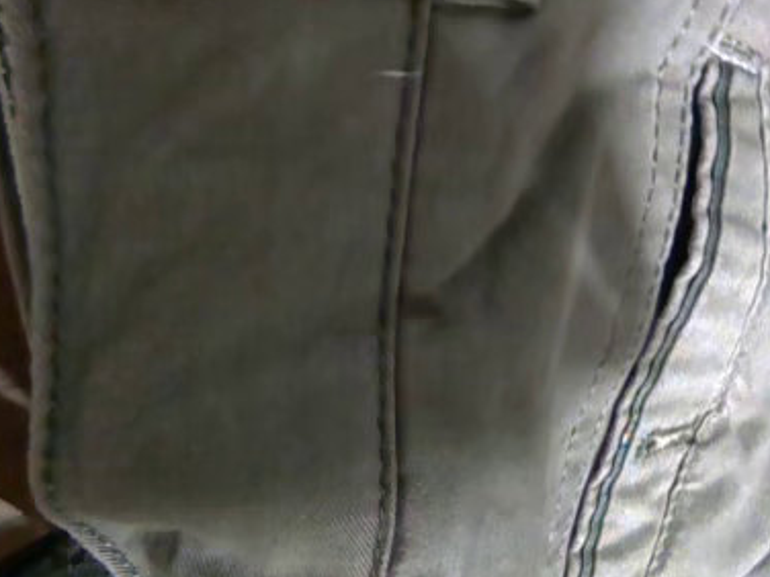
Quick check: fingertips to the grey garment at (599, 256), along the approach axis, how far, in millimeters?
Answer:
28 millimeters
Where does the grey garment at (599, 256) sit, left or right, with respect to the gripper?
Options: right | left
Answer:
right
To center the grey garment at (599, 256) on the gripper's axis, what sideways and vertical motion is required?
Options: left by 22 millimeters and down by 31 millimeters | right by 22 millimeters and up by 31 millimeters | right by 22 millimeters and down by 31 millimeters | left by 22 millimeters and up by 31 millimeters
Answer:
right by 22 millimeters and up by 31 millimeters
